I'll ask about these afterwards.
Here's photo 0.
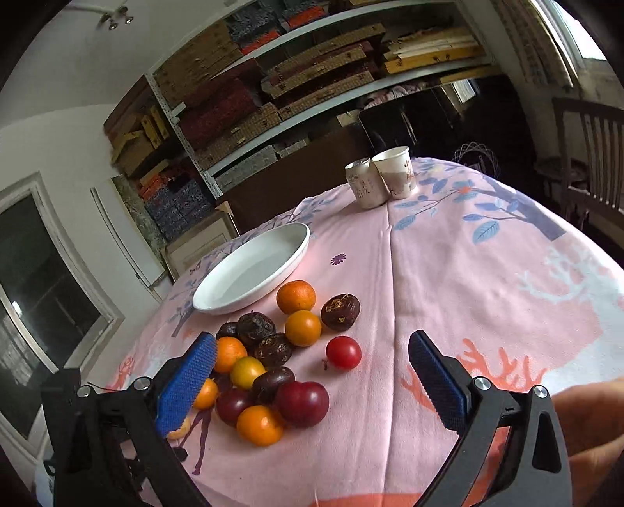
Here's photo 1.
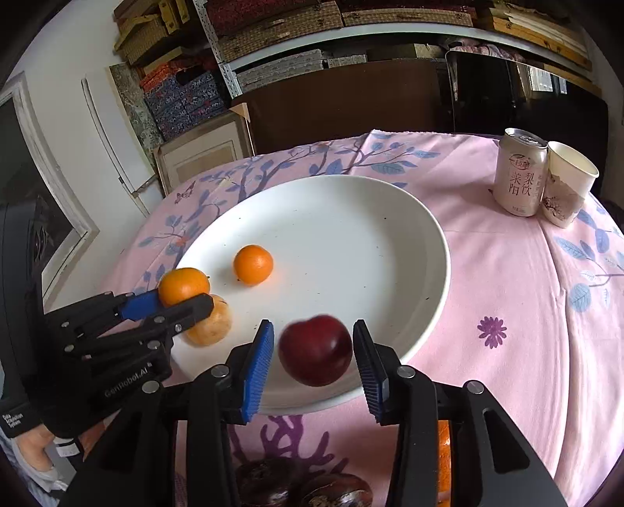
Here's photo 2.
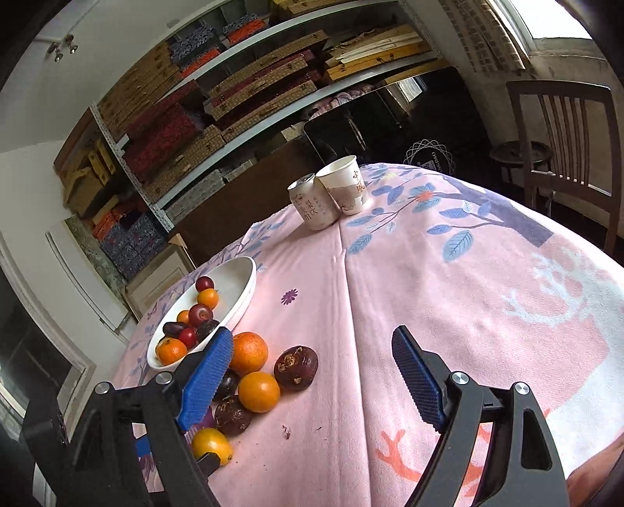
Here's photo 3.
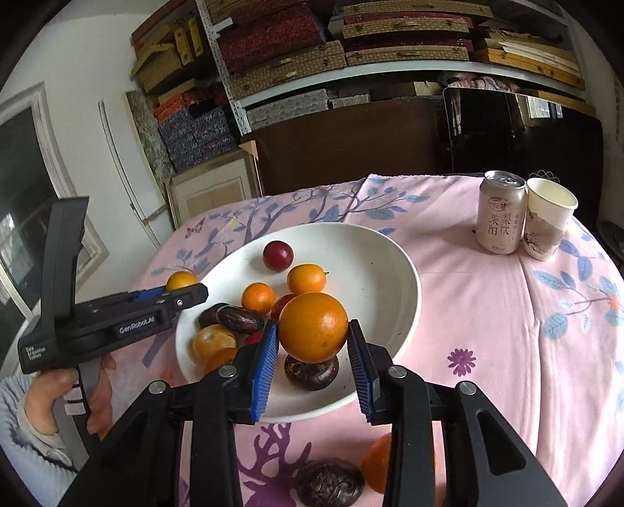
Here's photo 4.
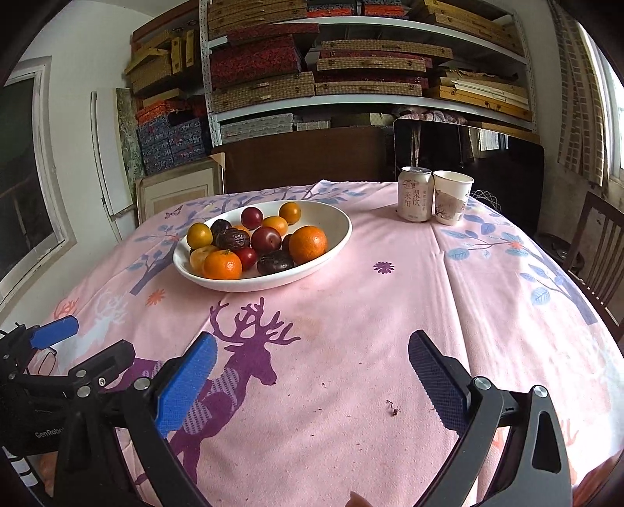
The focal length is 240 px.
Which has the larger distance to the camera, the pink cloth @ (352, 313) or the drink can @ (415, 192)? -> the drink can
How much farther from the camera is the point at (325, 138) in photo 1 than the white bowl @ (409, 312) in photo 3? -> 29.1 inches
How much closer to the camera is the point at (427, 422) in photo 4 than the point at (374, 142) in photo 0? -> 34.6 inches
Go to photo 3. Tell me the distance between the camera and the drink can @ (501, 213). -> 7.9 inches
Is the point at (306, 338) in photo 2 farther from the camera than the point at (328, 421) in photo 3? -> yes
